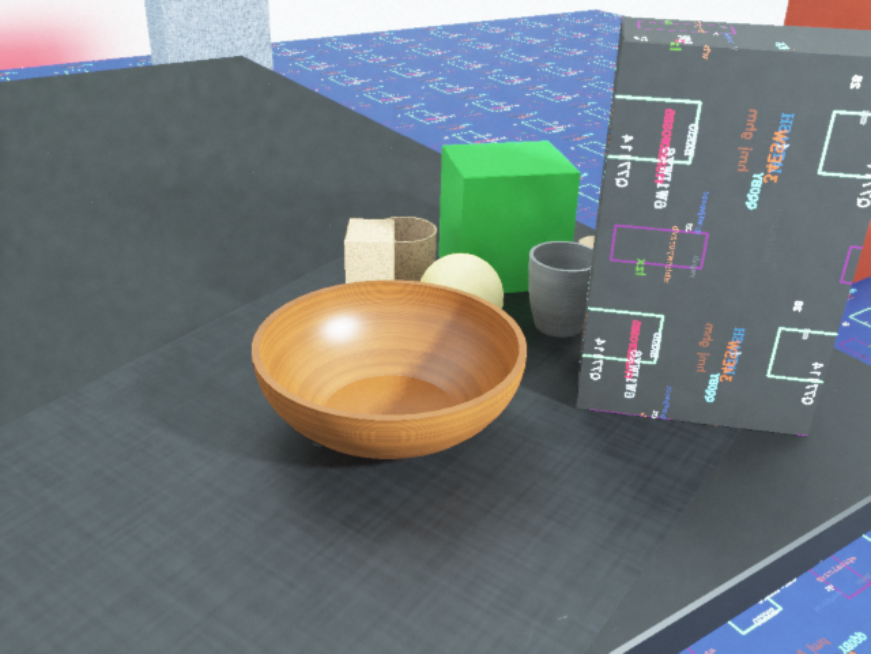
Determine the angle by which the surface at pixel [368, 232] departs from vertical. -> 90°.
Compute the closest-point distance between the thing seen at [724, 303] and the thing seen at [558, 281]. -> 14 mm.
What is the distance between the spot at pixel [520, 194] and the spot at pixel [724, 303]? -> 188 mm.
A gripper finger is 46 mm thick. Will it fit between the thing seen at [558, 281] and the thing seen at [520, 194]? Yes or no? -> No.
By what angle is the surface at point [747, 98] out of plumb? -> 0°.
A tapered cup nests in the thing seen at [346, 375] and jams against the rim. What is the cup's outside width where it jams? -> 141 mm.
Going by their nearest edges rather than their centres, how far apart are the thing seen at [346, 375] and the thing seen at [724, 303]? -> 35 mm.
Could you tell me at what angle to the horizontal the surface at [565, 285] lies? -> 88°.
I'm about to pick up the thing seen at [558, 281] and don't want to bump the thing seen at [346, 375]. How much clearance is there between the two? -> 61 mm.
